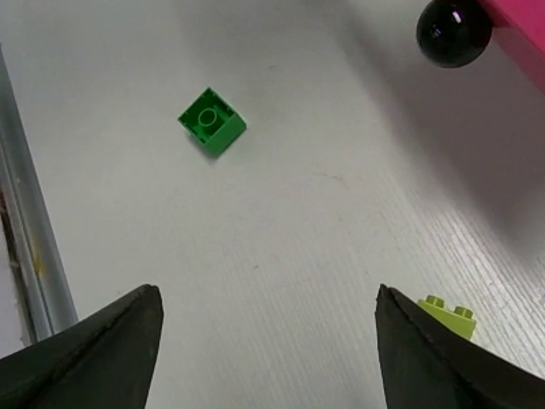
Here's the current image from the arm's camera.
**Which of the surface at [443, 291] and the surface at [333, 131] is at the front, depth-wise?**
The surface at [443, 291].

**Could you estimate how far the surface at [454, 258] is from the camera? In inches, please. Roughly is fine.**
About 12 in.

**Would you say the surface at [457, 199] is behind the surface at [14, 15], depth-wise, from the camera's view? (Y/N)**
N.

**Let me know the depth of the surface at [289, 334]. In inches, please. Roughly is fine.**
About 13 in.

